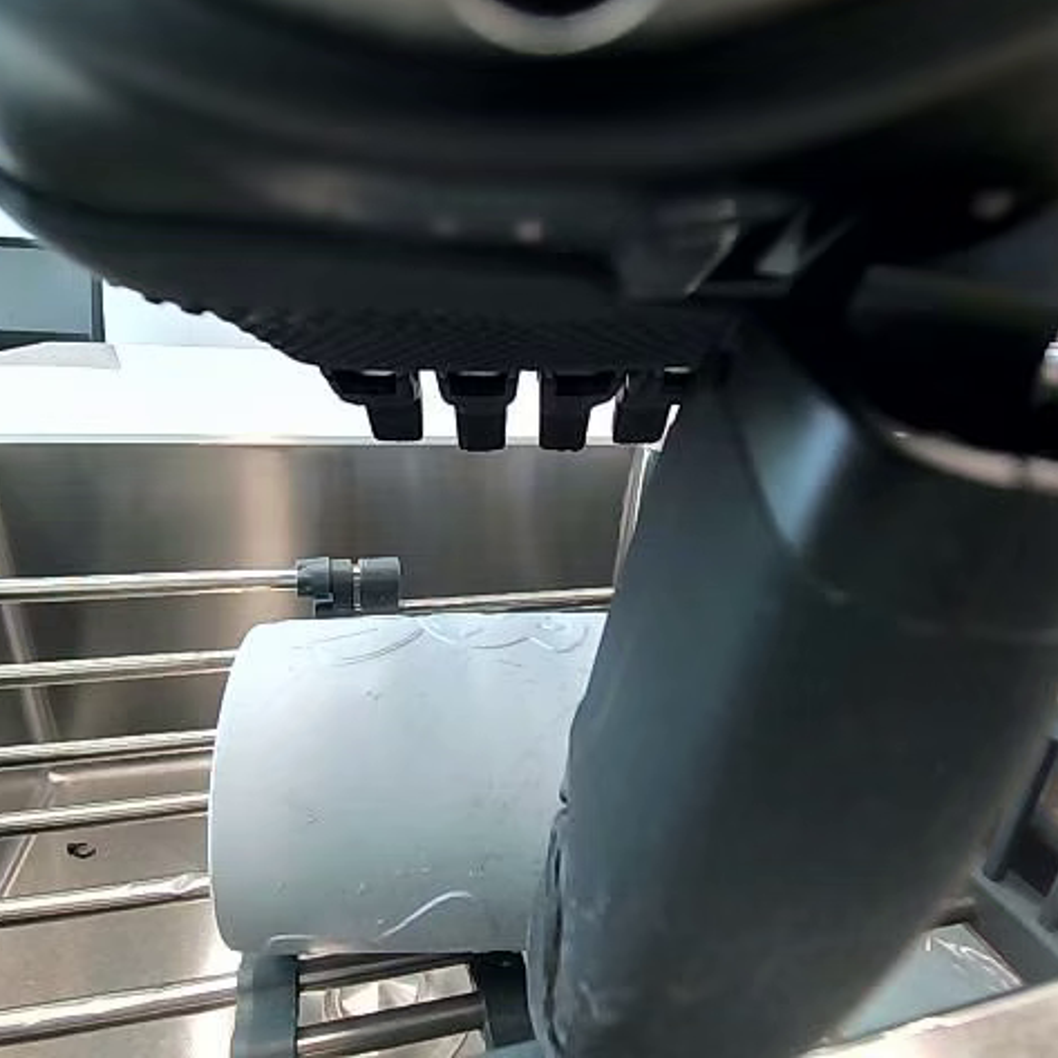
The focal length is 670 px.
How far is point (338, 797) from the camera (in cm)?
12.8
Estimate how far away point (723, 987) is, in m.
0.071
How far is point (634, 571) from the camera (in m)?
0.068
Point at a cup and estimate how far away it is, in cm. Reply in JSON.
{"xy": [388, 790], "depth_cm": 12.9}
